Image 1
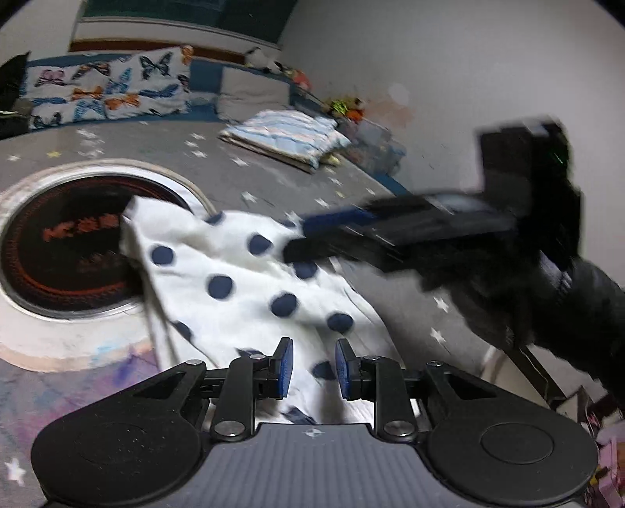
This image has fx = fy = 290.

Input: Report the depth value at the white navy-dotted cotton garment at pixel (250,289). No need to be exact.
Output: 219mm
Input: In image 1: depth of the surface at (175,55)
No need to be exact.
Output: 1320mm
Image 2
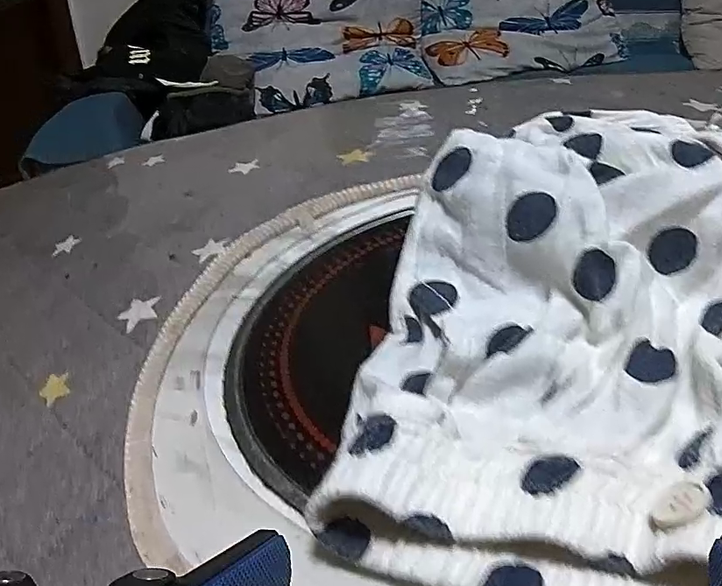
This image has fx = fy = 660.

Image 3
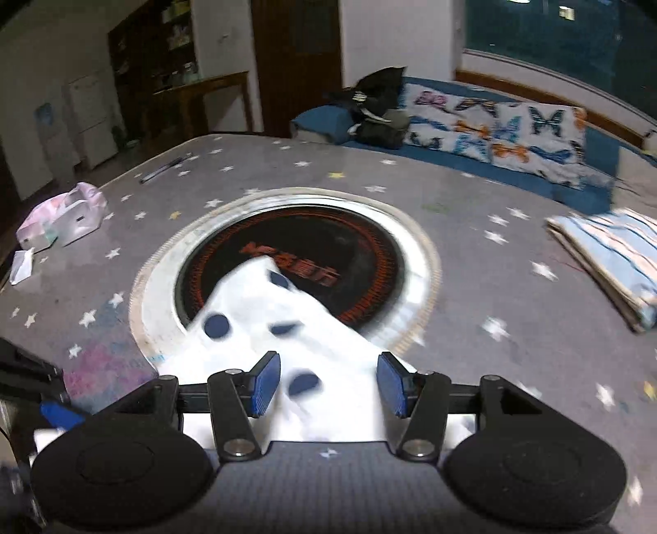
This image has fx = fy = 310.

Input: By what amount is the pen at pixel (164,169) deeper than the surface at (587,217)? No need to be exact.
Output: 195mm
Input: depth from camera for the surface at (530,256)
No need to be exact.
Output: 302mm
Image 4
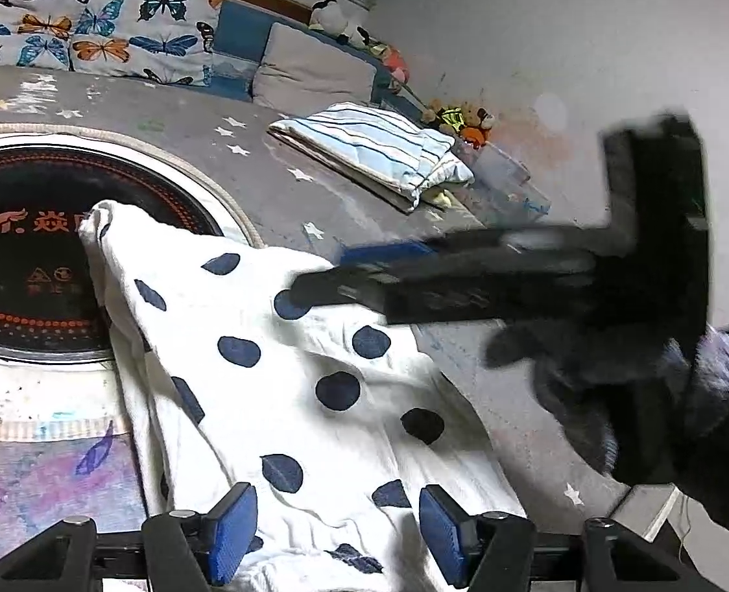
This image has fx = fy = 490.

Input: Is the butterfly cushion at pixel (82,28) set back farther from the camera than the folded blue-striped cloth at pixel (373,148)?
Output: yes
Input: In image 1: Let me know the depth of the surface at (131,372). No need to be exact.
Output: 161mm
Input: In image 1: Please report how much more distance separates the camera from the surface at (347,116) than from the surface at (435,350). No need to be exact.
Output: 1682mm
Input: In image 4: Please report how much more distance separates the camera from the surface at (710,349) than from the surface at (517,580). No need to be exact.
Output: 126mm
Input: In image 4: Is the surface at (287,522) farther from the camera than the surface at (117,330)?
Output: no
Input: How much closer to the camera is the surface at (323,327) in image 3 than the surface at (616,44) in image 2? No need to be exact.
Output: 1580mm
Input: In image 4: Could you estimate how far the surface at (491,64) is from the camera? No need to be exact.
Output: 2212mm
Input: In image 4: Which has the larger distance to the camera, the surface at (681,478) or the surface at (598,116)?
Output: the surface at (598,116)
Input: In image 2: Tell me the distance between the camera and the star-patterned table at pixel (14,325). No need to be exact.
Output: 354mm
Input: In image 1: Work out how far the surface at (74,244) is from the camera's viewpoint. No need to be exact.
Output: 211mm
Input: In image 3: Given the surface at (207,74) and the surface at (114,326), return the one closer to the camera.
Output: the surface at (114,326)
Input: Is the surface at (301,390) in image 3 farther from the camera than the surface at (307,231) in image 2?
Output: no
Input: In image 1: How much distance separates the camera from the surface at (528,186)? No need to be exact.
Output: 138mm
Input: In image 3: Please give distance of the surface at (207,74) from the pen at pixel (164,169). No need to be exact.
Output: 2936mm
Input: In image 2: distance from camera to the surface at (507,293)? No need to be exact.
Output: 263mm
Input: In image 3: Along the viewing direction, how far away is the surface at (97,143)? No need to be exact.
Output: 3177mm
